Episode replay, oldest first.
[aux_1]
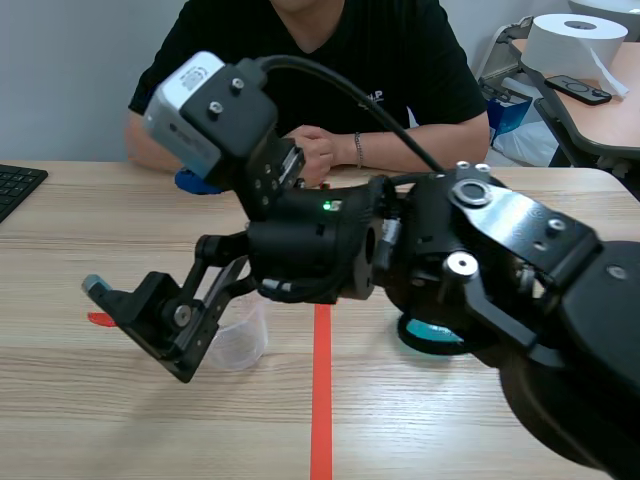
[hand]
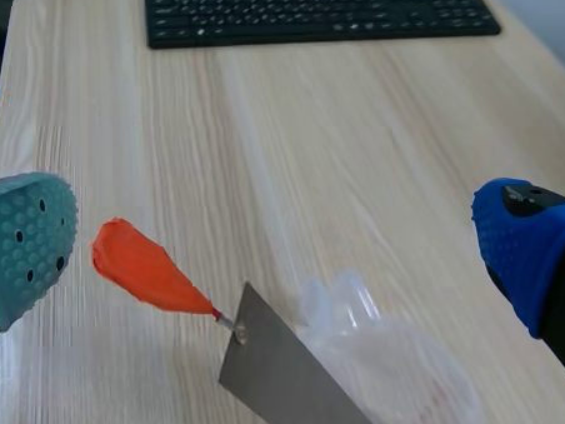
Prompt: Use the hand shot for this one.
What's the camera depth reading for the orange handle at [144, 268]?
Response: 162 millimeters.

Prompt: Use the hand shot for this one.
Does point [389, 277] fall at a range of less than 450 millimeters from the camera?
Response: Yes.

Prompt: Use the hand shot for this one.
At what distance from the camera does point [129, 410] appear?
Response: 295 millimeters.

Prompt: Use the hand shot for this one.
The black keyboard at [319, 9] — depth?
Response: 548 millimeters.

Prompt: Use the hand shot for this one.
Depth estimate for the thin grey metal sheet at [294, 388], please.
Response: 217 millimeters.

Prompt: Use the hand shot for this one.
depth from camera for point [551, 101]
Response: 493 millimeters.

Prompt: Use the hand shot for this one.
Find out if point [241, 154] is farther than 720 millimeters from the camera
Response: No.

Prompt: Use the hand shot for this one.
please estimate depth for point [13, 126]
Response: 429 millimeters.

